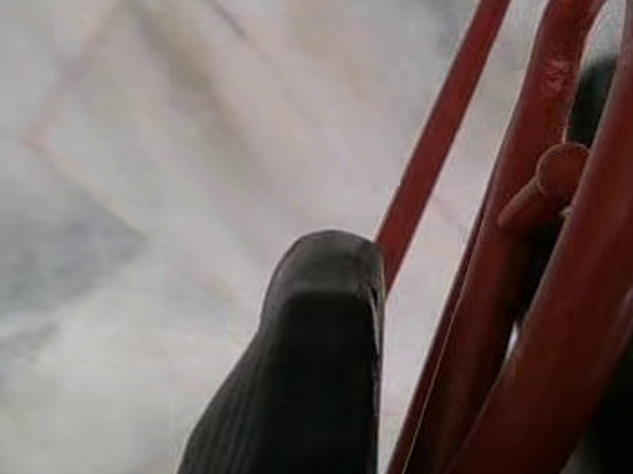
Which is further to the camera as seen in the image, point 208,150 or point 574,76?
point 208,150

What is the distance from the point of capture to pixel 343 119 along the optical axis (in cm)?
65.2

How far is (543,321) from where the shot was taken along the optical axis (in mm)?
60

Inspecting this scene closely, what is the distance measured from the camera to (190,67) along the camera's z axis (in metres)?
0.666

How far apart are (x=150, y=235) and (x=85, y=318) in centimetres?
11.4

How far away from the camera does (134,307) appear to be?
73.9cm

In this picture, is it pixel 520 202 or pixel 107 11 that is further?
pixel 107 11

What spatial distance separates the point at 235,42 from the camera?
652 mm

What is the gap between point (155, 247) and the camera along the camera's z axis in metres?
0.717

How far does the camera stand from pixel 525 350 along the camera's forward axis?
61 millimetres

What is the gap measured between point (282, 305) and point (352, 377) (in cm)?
1.3

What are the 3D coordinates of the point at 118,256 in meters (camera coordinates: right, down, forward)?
(-0.185, 0.019, 0.728)

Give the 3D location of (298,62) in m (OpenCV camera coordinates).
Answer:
(-0.014, -0.153, 0.646)

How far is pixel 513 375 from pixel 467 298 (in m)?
0.021

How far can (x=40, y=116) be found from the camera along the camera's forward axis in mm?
705

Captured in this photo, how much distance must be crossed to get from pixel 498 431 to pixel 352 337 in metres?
0.015

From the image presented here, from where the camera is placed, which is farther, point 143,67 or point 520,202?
point 143,67

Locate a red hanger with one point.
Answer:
[545, 251]
